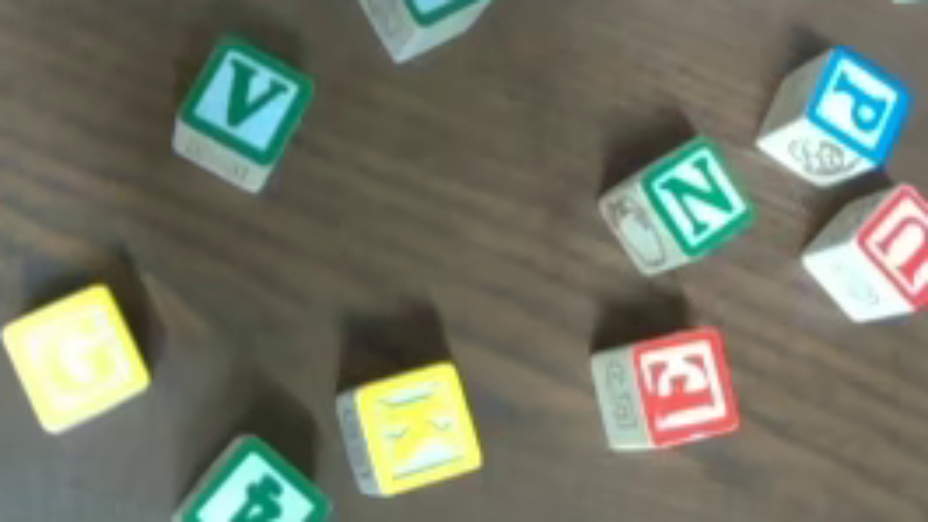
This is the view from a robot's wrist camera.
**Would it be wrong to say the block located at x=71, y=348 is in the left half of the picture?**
no

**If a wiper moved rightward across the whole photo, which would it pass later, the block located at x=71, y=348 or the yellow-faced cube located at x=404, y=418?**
the yellow-faced cube

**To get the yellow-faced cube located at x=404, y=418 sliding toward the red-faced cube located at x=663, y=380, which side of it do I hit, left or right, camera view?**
left

